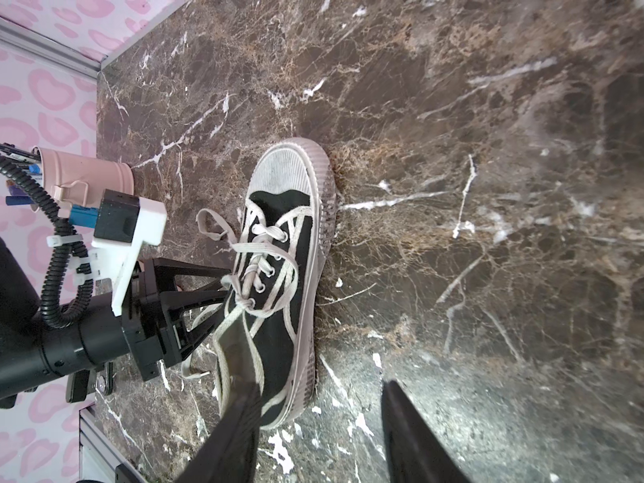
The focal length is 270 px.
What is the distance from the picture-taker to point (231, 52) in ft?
1.083

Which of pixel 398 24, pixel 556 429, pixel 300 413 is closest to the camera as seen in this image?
pixel 556 429

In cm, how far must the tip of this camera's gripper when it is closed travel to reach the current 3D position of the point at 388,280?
14.3

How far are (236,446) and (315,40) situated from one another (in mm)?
303

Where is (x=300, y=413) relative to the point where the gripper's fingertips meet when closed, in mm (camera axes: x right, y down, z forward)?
(-19, 100, 158)

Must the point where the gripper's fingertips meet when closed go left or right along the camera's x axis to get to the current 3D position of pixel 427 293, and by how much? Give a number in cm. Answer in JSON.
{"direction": "right", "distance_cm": 8.2}

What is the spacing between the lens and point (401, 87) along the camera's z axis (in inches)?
8.54

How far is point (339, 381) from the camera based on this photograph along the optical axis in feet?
0.818

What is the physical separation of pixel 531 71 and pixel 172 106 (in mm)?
435

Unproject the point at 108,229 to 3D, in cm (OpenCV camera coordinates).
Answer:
(-16.7, -0.9, 20.9)

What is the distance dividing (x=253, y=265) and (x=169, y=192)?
0.861 ft

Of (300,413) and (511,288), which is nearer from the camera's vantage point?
(511,288)

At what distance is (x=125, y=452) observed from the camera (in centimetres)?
49.5

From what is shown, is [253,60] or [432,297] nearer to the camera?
[432,297]

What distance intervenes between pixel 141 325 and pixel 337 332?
0.540 feet

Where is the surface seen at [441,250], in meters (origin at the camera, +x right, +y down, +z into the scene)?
(0.088, 0.006, 0.201)

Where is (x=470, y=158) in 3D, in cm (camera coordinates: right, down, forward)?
(10.4, -5.4, 19.1)

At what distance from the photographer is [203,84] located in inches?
14.26

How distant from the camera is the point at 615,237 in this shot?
0.499 ft

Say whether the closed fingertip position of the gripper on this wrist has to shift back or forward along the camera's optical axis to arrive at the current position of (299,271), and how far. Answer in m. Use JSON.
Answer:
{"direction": "forward", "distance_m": 0.125}

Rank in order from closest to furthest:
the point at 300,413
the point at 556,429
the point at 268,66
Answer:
the point at 556,429 < the point at 300,413 < the point at 268,66

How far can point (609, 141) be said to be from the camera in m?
0.154

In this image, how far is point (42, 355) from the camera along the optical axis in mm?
208

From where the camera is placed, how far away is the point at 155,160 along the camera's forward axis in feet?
1.411

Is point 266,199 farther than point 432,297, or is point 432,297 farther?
point 266,199

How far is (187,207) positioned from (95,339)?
0.200 meters

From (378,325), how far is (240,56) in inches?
12.64
